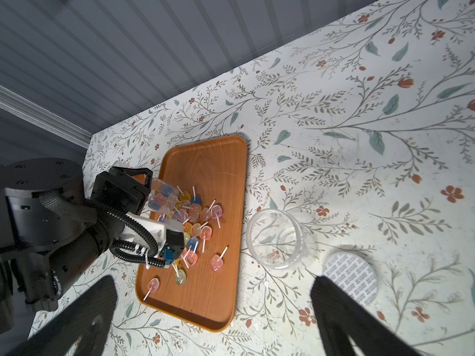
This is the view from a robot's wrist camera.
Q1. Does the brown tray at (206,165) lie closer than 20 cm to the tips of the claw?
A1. no

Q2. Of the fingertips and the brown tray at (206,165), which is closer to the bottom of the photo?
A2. the fingertips

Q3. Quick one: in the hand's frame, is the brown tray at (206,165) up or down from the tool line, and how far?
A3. 7.7 cm down

